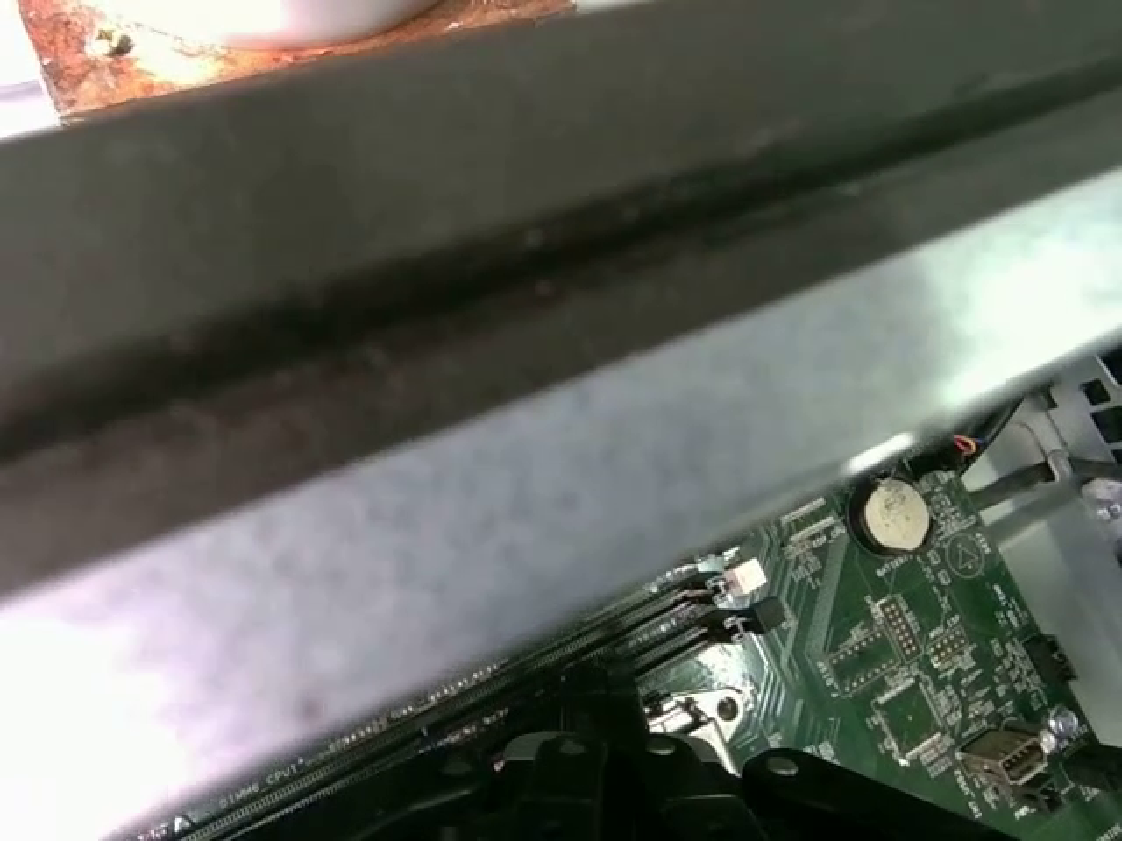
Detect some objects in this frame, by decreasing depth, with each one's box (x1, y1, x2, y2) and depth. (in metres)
- white round object: [1047, 706, 1080, 743]; 0.188 m
- white round object: [863, 478, 931, 552]; 0.187 m
- green circuit board: [647, 473, 1122, 841]; 0.182 m

